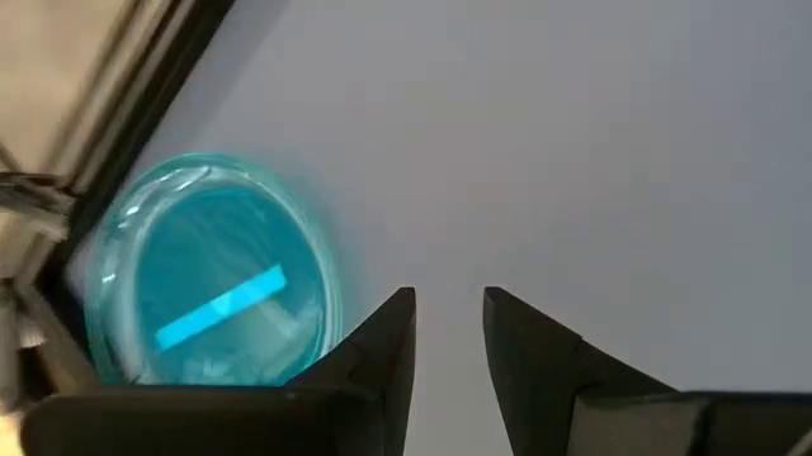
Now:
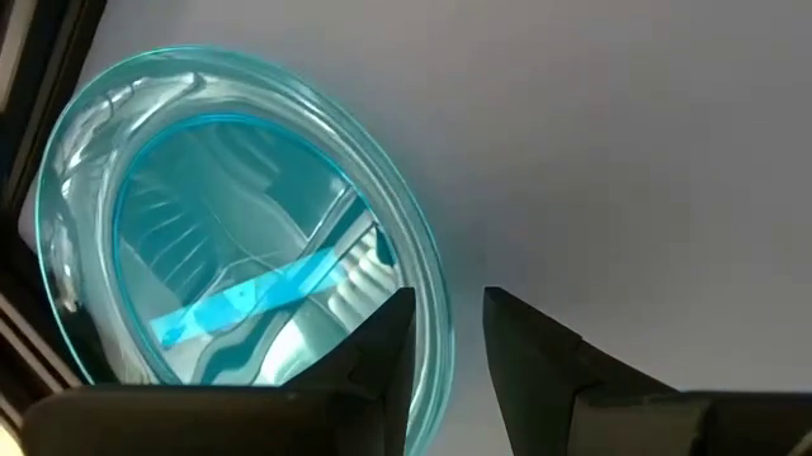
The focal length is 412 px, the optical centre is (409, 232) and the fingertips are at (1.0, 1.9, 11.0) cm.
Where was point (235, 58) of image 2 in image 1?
[232, 160]
